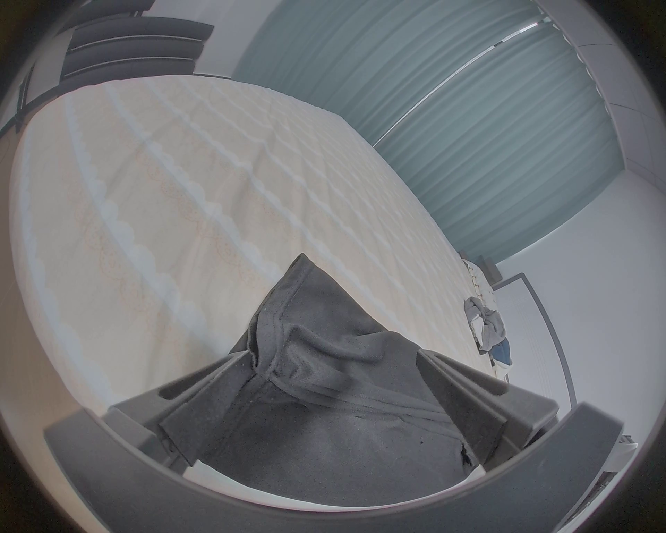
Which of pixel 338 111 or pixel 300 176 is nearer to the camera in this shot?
pixel 300 176

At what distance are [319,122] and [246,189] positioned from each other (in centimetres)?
59.7

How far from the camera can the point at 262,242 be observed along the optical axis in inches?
6.64

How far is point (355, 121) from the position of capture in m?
1.239

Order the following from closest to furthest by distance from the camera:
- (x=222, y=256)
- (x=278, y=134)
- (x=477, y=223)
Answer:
(x=222, y=256), (x=278, y=134), (x=477, y=223)

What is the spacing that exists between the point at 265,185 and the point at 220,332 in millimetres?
179

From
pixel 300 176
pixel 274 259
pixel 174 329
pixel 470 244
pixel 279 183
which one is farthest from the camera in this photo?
pixel 470 244

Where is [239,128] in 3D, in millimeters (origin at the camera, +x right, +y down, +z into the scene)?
(-152, -226, 229)

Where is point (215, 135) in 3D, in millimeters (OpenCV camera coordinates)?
(-161, -181, 187)

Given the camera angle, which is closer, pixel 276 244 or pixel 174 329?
pixel 174 329

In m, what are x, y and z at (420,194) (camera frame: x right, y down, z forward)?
(0.777, -0.641, 1.433)

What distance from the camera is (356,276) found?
24.2 centimetres

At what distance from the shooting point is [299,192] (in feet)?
0.814

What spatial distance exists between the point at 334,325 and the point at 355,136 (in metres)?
1.077

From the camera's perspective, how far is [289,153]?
28.7 cm

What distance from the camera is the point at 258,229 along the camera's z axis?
17.3 centimetres

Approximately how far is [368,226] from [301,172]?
0.515ft

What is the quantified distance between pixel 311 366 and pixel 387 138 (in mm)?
1660

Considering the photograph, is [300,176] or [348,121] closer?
[300,176]

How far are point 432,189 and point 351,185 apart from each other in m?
1.369

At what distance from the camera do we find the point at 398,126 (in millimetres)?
1160

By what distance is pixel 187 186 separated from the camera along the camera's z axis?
5.31 inches

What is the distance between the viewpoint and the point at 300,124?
1.351 ft
